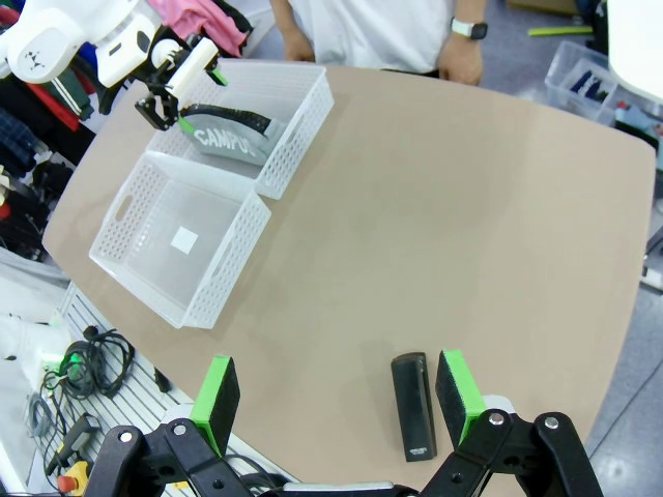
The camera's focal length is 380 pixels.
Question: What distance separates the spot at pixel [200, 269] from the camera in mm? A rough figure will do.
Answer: 560

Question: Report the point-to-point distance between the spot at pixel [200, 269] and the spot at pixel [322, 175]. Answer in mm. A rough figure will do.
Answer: 236

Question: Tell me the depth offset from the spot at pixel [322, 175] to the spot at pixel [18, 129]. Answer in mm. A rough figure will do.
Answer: 688

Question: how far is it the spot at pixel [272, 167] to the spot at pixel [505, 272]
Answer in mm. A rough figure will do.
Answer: 330

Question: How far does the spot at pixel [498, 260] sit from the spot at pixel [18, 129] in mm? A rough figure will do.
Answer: 1929

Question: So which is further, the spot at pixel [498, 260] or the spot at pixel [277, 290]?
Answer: spot at pixel [277, 290]

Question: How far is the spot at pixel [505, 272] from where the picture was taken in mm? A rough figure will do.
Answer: 408

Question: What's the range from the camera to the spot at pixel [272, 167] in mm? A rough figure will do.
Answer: 505

